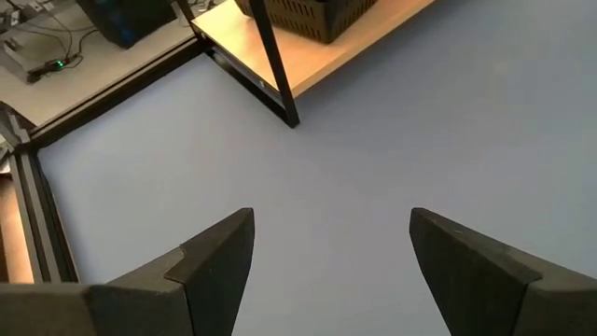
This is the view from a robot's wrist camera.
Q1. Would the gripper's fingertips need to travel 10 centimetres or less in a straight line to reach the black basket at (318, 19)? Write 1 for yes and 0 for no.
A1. 0

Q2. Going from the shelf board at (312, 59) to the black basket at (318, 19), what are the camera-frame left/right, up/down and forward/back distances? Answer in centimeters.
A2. right 0.6, then up 3.2, then back 1.5

